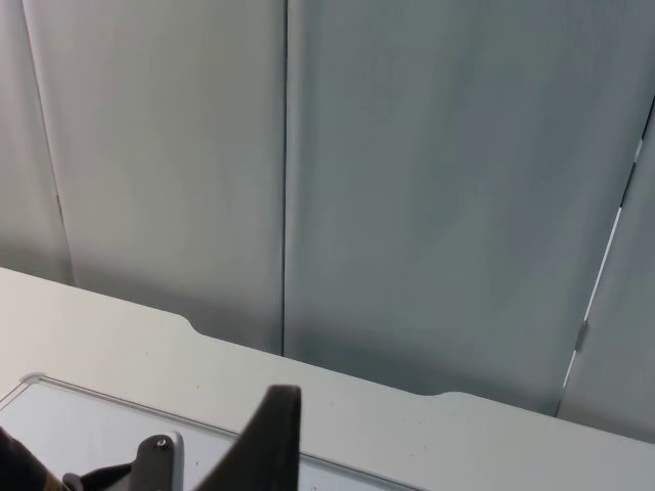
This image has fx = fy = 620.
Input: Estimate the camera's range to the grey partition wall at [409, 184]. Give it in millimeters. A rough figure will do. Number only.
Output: 744
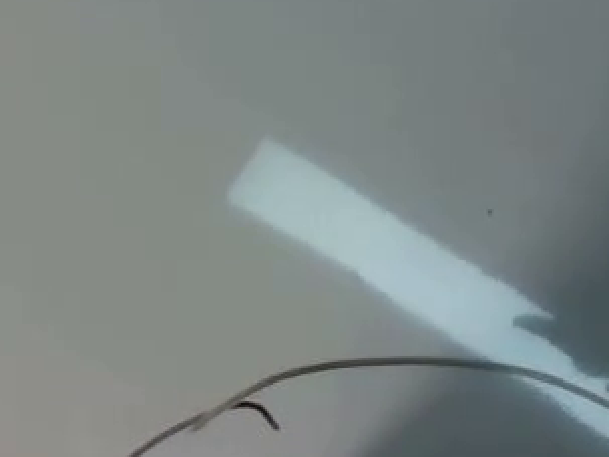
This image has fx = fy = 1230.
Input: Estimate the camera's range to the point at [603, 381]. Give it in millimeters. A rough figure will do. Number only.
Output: 208
